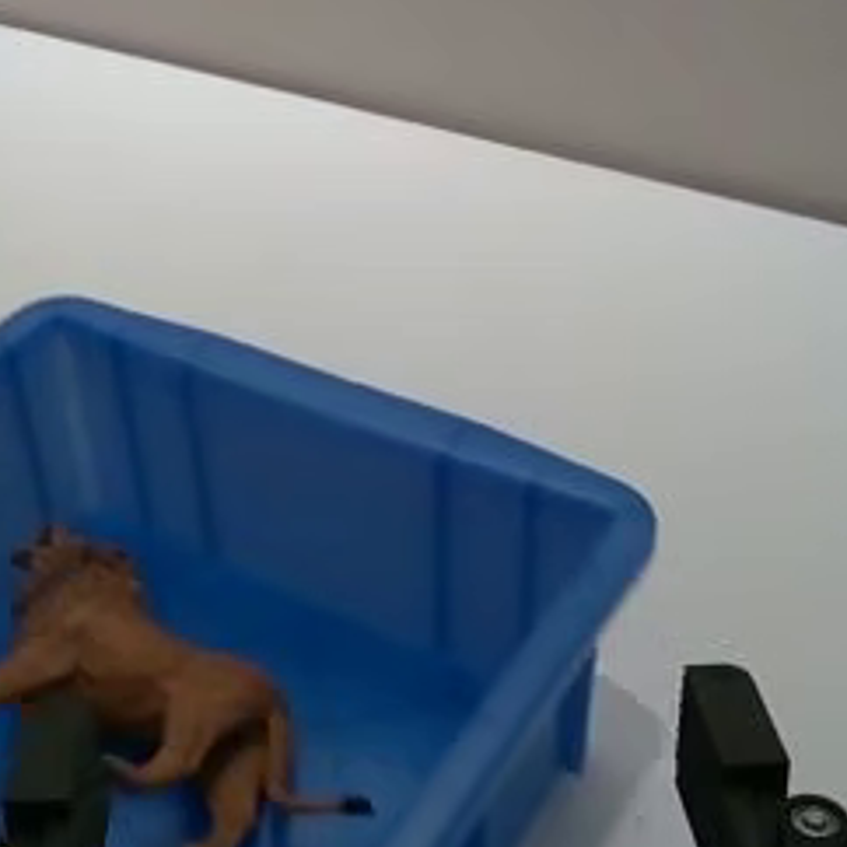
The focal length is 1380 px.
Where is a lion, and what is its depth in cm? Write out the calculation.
Location: (131, 687)
Edges: (14, 620), (316, 810)
Size in pixels = √((316 − 14)² + (810 − 620)²) = 357 px
Actual size ≈ 8.5 cm
Depth = focal length × actual size / size in pixels = 1380 × 8.5 / 357 = 32.9 cm
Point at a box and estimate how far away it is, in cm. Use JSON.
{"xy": [358, 432], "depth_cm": 32.7}
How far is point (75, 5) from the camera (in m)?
0.688
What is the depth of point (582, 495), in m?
0.301
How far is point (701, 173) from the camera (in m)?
0.556
